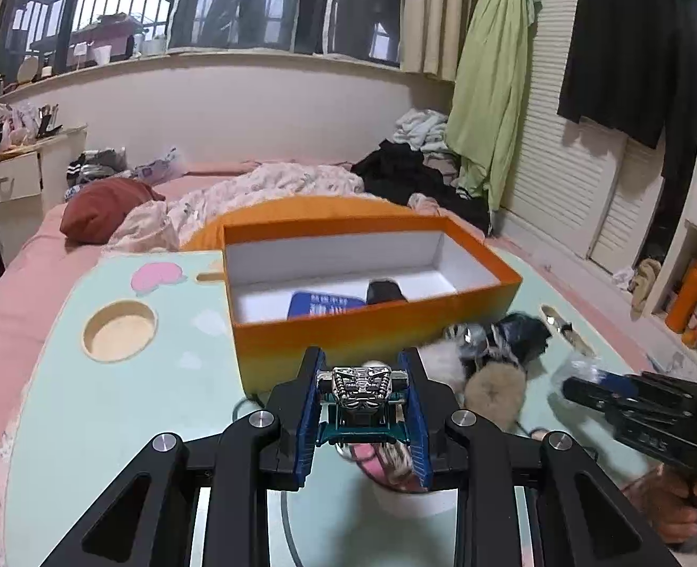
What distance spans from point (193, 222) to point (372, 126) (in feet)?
3.418

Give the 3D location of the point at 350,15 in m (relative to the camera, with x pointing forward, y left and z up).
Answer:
(1.184, 0.002, 1.303)

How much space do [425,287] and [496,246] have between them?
94.6 centimetres

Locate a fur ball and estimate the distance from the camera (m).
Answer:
(494, 388), 0.188 m

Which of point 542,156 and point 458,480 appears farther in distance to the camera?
point 542,156

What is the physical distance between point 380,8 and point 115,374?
1794 millimetres

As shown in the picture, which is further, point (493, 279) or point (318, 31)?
point (318, 31)

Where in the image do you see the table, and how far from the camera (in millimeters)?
(96, 412), 165 millimeters

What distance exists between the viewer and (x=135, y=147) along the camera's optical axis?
1166 mm

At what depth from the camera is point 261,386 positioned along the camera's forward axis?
0.664ft

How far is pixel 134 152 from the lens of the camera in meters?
1.175

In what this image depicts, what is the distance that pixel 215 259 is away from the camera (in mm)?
337

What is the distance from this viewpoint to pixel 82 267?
613 millimetres

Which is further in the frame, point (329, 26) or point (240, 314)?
point (329, 26)

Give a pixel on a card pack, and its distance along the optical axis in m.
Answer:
(327, 303), 0.268 m

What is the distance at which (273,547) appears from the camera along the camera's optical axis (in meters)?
0.128

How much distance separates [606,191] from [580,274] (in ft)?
1.016

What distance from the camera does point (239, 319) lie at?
26.7 cm

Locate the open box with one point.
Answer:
(360,291)

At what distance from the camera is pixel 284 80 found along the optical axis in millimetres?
1241

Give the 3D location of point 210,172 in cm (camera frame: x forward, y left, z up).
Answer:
(132.0, 62.7, 49.7)
